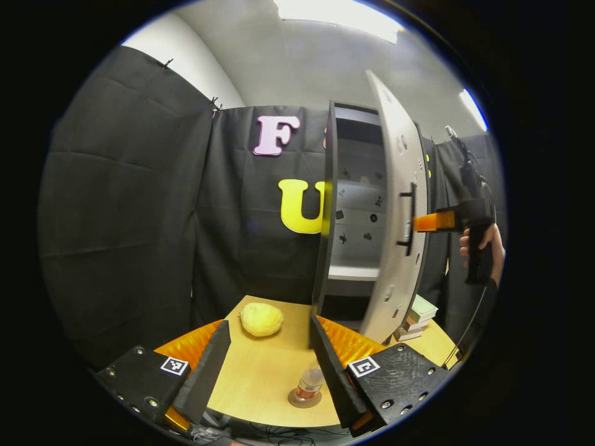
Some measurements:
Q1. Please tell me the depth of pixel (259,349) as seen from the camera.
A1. Around 20.9in.

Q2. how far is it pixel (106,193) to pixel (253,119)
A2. Around 38.0in.

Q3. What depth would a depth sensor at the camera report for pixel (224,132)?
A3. Around 42.2in.

